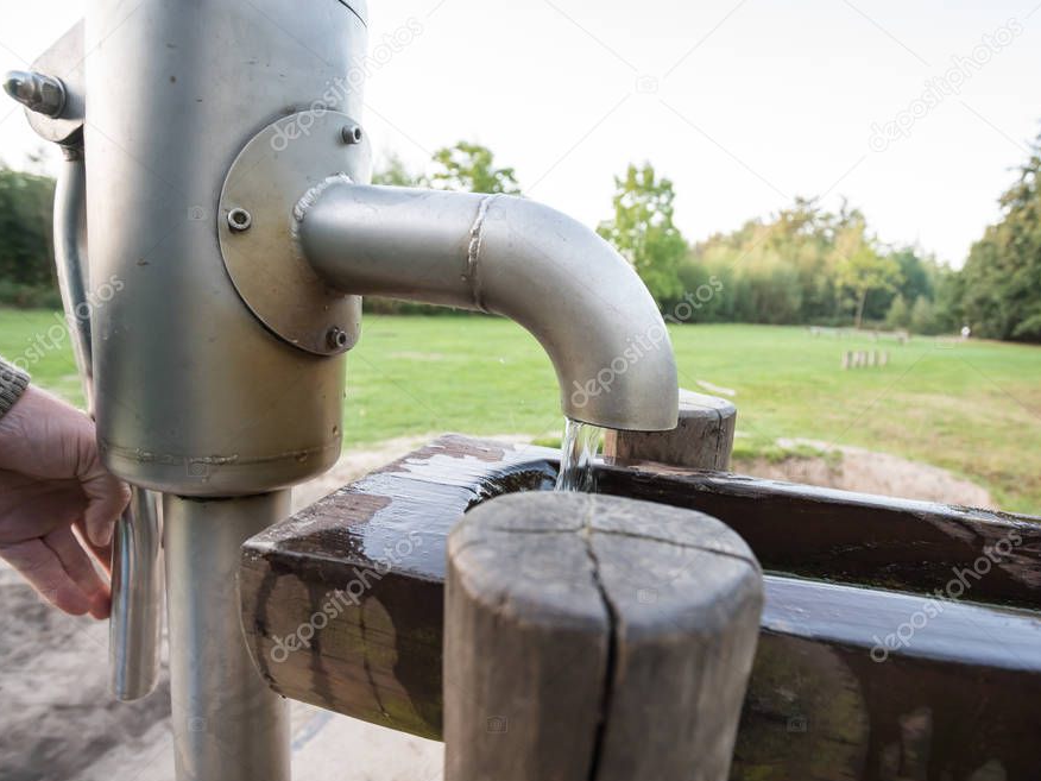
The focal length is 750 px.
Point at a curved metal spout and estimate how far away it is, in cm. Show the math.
Location: (504, 284)
Endpoints: (311, 193), (673, 367)
Size in the image = √((673 - 311)² + (367 - 193)²) = 402 px
Physical size ≈ 26.0 cm
Depth = focal length × physical size / size in the image = 750 × 26.0 / 402 = 48.5 cm
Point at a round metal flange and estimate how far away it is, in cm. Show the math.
Location: (275, 226)
Endpoints: (289, 341), (291, 114)
Size in the image = √((291 - 289)² + (341 - 114)²) = 227 px
Physical size ≈ 15.5 cm
Depth = focal length × physical size / size in the image = 750 × 15.5 / 227 = 51.2 cm
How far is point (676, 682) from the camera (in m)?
0.292
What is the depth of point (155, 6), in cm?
48.1
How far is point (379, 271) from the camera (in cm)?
51.1
